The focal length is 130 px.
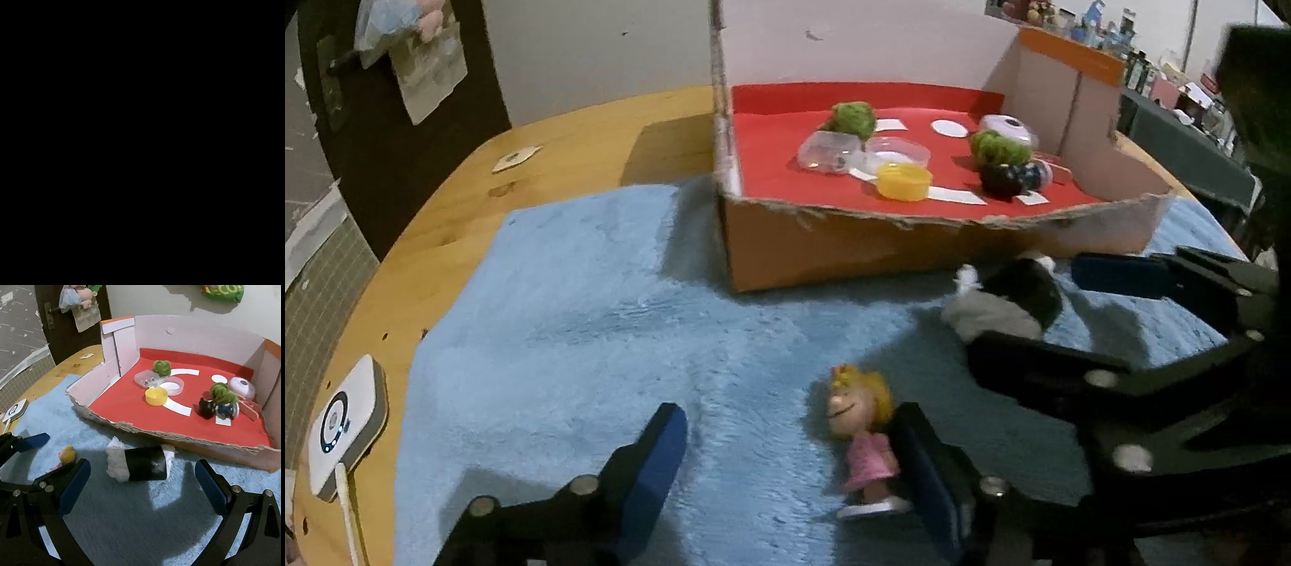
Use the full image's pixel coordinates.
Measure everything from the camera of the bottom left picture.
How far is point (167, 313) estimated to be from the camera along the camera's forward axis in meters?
0.870

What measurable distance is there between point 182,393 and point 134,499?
157 millimetres

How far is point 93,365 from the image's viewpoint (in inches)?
12.74

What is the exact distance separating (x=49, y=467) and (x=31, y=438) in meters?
0.048

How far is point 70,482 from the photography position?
0.240ft

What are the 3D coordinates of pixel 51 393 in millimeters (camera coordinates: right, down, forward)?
(-204, -72, 252)

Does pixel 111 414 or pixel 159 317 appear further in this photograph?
pixel 159 317

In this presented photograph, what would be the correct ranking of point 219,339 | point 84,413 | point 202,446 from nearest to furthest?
point 202,446, point 84,413, point 219,339

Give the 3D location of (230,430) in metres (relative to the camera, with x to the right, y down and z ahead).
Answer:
(0.107, 0.006, 0.134)

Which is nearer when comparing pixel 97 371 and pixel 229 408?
pixel 229 408

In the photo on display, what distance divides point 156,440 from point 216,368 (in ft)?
0.698

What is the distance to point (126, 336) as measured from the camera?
0.218 meters

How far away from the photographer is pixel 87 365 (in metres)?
0.330

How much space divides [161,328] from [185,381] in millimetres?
127

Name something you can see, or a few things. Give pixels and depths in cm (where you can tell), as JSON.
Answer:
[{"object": "pink-white round case", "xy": [241, 386], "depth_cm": 15.5}, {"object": "cardboard box", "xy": [208, 445]}, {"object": "yellow cap", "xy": [156, 396], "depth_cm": 17.1}]

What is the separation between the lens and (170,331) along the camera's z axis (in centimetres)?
21.4

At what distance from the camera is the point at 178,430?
0.472 feet

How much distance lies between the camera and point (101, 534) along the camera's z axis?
0.088 metres
